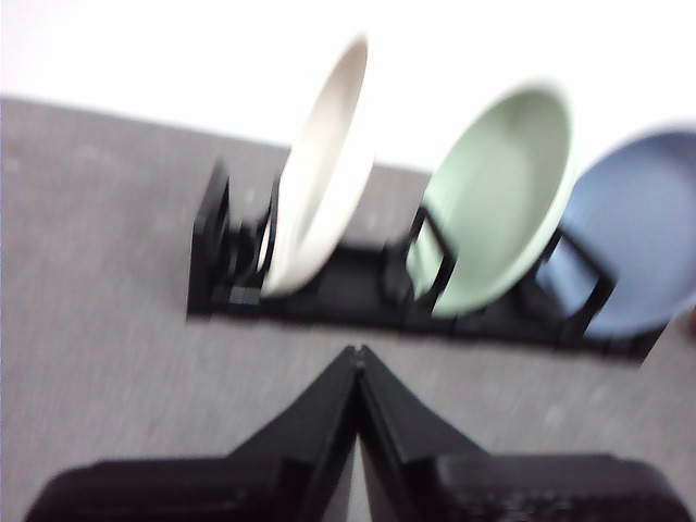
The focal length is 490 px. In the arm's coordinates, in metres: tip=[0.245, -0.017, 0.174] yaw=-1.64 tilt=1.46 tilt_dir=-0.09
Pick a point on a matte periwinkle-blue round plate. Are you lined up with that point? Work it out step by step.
Matte periwinkle-blue round plate: pixel (635, 255)
Where the gripper would land if lowered vertically: below the image
Offset right in the image ≈ 0.282 m
Offset up in the image ≈ 0.320 m
Image right, in the arm's axes = (cos(yaw), sin(yaw)) = (cos(-1.64), sin(-1.64)) = (-0.069, -0.998)
Image up, in the arm's axes = (-sin(yaw), cos(yaw)) = (0.998, -0.069)
Move = offset right · image right + offset up · image up = 0.282 · (-0.069, -0.998) + 0.320 · (0.998, -0.069) = (0.300, -0.304) m
New position = tip + move = (0.245, -0.017) + (0.300, -0.304) = (0.545, -0.321) m
Length of the move = √(0.300² + (-0.304)²) = 0.427 m
Lined up (within 0.02 m)? 0.427 ≥ 0.02, so no
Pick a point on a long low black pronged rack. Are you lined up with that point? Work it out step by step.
Long low black pronged rack: pixel (359, 289)
Where the gripper would land if lowered vertically: below the image
Offset right in the image ≈ 0.035 m
Offset up in the image ≈ 0.294 m
Image right, in the arm's axes = (cos(yaw), sin(yaw)) = (cos(-1.64), sin(-1.64)) = (-0.069, -0.998)
Image up, in the arm's axes = (-sin(yaw), cos(yaw)) = (0.998, -0.069)
Move = offset right · image right + offset up · image up = 0.035 · (-0.069, -0.998) + 0.294 · (0.998, -0.069) = (0.291, -0.055) m
New position = tip + move = (0.245, -0.017) + (0.291, -0.055) = (0.536, -0.072) m
Length of the move = √(0.291² + (-0.055)²) = 0.296 m
Lined up (within 0.02 m)? 0.296 ≥ 0.02, so no
